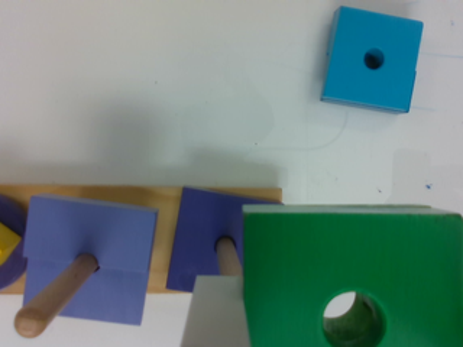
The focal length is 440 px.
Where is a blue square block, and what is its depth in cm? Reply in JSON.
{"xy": [374, 48], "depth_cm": 34.7}
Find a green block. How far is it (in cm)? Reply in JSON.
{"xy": [394, 255], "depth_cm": 10.7}
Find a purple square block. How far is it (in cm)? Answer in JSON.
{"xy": [210, 214], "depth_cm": 33.1}
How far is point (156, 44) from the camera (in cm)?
36.0
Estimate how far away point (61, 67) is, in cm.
35.6
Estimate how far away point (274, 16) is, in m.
0.365
